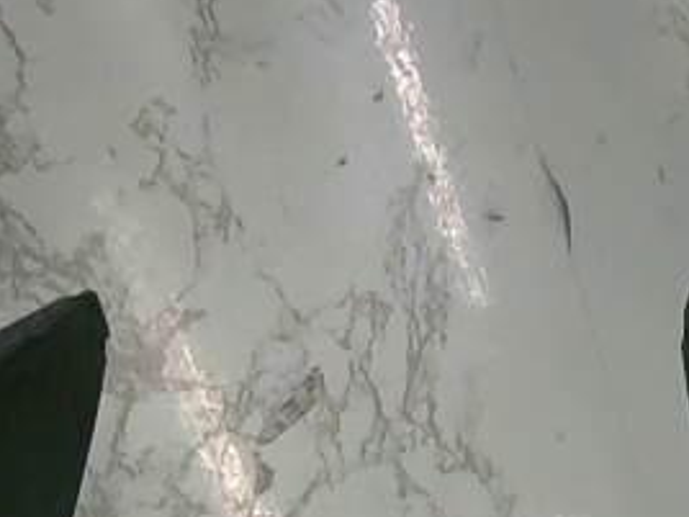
Estimate the distance between the camera and the surface at (317,489). Measure in m.
Answer:
Approx. 0.300 metres
Distance, the surface at (255,70) to the surface at (587,492), in m?
Answer:
Approx. 0.192 metres
Please tell me the depth of the surface at (75,286) as seen from the camera. Measure in m.
Answer:
Approx. 0.257 metres
